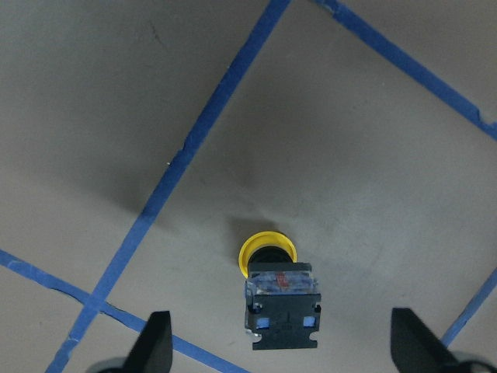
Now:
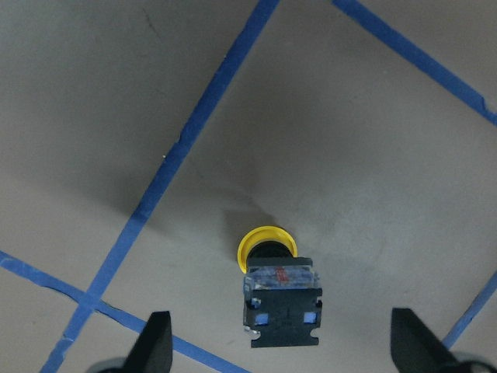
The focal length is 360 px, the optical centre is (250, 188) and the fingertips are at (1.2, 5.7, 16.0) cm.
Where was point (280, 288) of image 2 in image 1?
[281, 293]
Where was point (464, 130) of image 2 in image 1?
[460, 140]
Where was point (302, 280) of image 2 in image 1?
[302, 286]
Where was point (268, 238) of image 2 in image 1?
[268, 244]
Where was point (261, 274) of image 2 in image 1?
[262, 279]
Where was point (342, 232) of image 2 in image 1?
[340, 238]
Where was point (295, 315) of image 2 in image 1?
[295, 319]
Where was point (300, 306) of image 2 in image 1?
[299, 311]
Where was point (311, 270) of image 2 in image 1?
[310, 275]
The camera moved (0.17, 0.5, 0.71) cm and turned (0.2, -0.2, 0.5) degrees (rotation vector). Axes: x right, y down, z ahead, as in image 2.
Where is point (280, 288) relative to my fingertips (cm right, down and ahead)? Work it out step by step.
In image 1: (281, 293)
Lens distortion: small
With the camera's turn undone = (281, 293) rotated by (-0.2, 0.2, -0.5) degrees = (283, 294)
Parallax in y = 294 - 288 = 6 px, too small to triangulate
Depth ≈ 16.6 cm
Right of the camera = (x - centre x) × depth / focal length = (280 - 250) × 16.6 / 360 = 1.4 cm
Down from the camera = (y - centre y) × depth / focal length = (288 - 188) × 16.6 / 360 = 4.6 cm
Offset = (right, down, depth) - fingertips = (1.4, 4.6, 16.6) - (1.2, 5.7, 16.0) = (0.2, -1.1, 0.6) cm
Between the fingers? maybe
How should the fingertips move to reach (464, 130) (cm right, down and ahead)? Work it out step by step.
In image 1: (460, 140)
Lens distortion: small
With the camera's turn undone = (460, 140) rotated by (-0.2, 0.2, -0.5) degrees = (461, 139)
Parallax in y = 139 - 130 = 9 px, too small to triangulate
Depth ≈ 23.3 cm
Right of the camera = (x - centre x) × depth / focal length = (464 - 250) × 23.3 / 360 = 13.9 cm
Down from the camera = (y - centre y) × depth / focal length = (130 - 188) × 23.3 / 360 = -3.8 cm
Offset = (right, down, depth) - fingertips = (13.9, -3.8, 23.3) - (1.2, 5.7, 16.0) = (12.7, -9.5, 7.3) cm
Between the fingers? no
